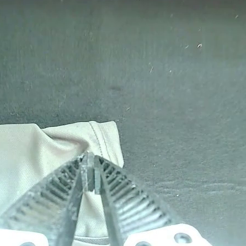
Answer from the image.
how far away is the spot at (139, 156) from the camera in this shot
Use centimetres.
It's about 26.7 centimetres away.
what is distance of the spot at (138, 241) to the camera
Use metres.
Somewhere near 0.076 metres.
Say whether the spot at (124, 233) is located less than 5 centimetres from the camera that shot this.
no
